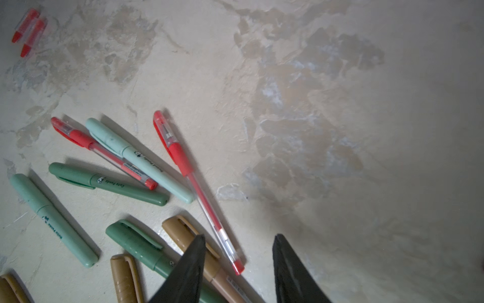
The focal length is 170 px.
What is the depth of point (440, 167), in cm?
11.8
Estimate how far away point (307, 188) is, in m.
0.134
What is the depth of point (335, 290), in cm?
12.2
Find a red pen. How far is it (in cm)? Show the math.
Position in the image: (170, 142)
Edges: (154, 113), (242, 270)
Apparent span = √((242 - 154)² + (270 - 113)²) = 180 px
Physical span ≈ 14.9 cm
Distance from the camera = focal length × physical span / apparent span = 170 × 14.9 / 180 = 14.1 cm
